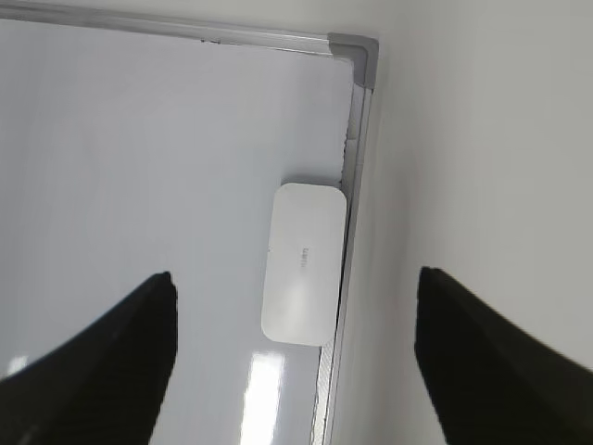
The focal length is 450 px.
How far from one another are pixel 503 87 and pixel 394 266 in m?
0.192

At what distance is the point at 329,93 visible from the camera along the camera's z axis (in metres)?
0.423

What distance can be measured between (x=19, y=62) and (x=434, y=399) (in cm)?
48.2

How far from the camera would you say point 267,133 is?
16.56 inches

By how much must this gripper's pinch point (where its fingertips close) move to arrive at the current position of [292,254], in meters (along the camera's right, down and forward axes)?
(-0.004, 0.018, 0.285)

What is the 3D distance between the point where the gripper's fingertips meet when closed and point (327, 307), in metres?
0.285

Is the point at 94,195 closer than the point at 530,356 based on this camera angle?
No

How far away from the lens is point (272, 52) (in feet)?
1.413

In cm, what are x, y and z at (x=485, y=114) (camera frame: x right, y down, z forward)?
(16.9, -8.3, 41.6)

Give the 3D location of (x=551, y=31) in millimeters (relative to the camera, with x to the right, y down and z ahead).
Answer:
(233, -160, 421)

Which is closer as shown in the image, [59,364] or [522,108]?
[59,364]

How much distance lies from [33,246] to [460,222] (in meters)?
0.387

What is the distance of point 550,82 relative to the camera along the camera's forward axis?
0.416m

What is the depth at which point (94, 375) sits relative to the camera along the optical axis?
74mm

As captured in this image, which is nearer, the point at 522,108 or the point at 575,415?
the point at 575,415

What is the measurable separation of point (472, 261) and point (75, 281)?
0.354 metres

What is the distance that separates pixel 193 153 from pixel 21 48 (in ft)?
0.652

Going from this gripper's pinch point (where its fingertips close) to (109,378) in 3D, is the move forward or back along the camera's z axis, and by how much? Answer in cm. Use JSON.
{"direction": "back", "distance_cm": 4.1}

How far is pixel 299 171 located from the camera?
415 millimetres

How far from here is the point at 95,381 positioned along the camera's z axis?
74 mm

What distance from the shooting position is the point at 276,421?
1.266 feet

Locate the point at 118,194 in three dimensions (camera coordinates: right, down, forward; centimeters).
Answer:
(-16.6, -1.1, 42.0)

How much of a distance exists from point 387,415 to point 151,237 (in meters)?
0.259

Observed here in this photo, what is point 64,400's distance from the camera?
0.066m

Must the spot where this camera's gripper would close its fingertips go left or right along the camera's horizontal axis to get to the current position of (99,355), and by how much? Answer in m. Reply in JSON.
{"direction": "left", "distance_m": 0.033}
